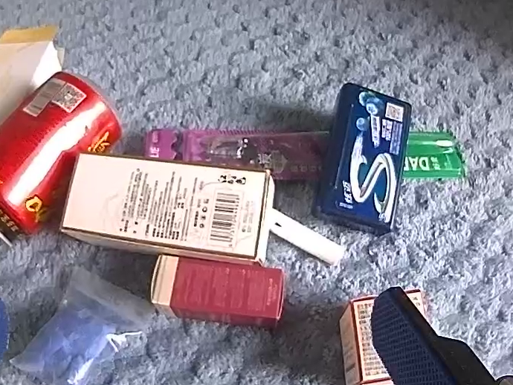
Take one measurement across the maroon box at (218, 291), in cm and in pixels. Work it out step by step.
True span: about 7.2 cm
Opposite edges: (151, 285), (285, 297)
Span in the image = sqrt((285 - 151)^2 + (297 - 285)^2) = 135 px
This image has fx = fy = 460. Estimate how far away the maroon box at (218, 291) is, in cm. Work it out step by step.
Depth = focal length * true span / span in the image = 460 * 7.2 / 135 = 24.5 cm
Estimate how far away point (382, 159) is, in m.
0.269
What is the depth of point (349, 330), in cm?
21.7
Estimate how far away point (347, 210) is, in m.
0.261
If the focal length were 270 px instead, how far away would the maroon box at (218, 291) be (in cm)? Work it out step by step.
Depth = focal length * true span / span in the image = 270 * 7.2 / 135 = 14.4 cm
